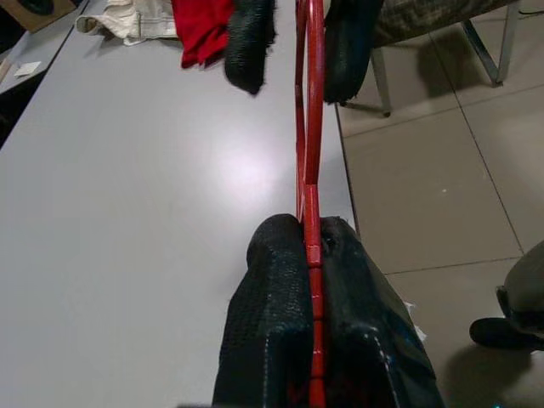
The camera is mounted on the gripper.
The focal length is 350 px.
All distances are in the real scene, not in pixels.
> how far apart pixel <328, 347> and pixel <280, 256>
1.9 centimetres
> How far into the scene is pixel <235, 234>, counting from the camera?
34.1 centimetres
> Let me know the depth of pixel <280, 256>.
6.8 centimetres
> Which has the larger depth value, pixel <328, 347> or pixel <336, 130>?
pixel <336, 130>
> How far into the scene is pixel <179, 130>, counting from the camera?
45.8 centimetres
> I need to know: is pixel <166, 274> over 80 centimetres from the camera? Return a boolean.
false
